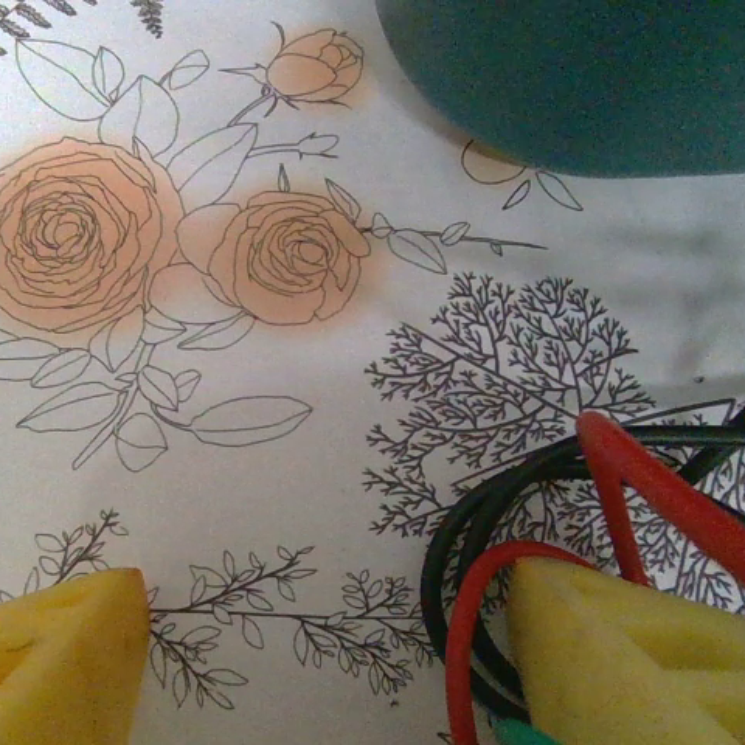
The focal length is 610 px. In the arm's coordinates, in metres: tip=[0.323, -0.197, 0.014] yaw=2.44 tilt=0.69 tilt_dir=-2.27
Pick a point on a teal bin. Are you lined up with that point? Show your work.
Teal bin: at (655, 86)
Where the gripper would land if it went straight down: (325, 592)
Error right in the picture ≈ 0.043 m
Error up in the picture ≈ 0.064 m
Picture right, in the arm's axes = (cos(yaw), sin(yaw)) = (cos(2.44), sin(2.44)) = (-0.764, 0.645)
Picture up, in the arm's axes = (-sin(yaw), cos(yaw)) = (-0.645, -0.764)
Move = error right × picture right + error up × picture up = 0.043 × (-0.764, 0.645) + 0.064 × (-0.645, -0.764) = (-0.074, -0.021) m
Goal = tip + move = (0.323, -0.197) + (-0.074, -0.021) = (0.249, -0.218) m
Distance to move = √((-0.074)² + (-0.021)²) = 0.077 m
Lined up (within 0.02 m)? 0.077 ≥ 0.02, so no
